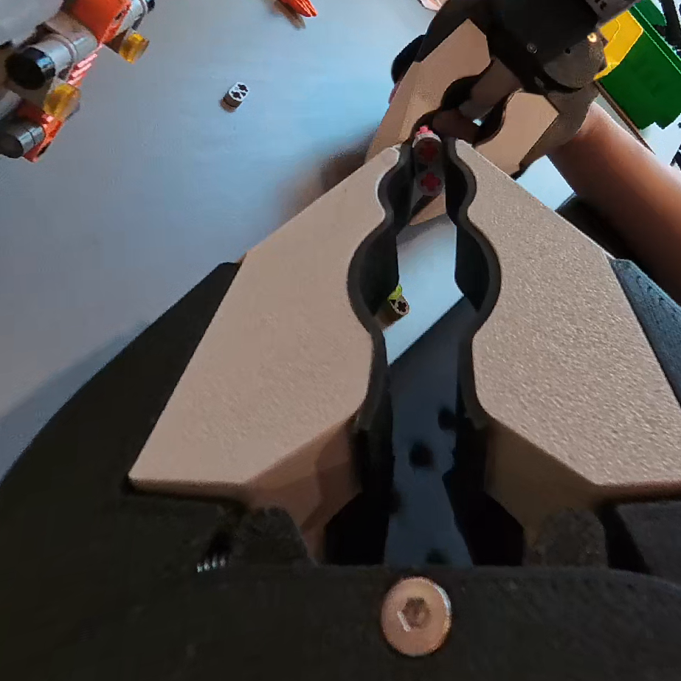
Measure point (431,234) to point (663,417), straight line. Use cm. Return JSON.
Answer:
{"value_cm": 25.0}
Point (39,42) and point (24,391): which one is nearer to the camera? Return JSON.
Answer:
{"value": "point (39,42)"}
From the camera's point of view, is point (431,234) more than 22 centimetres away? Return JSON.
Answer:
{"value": true}
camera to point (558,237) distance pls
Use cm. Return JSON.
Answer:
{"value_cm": 9.5}
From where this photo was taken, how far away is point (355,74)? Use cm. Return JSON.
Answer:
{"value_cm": 34.0}
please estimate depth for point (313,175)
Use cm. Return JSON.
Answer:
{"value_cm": 27.1}
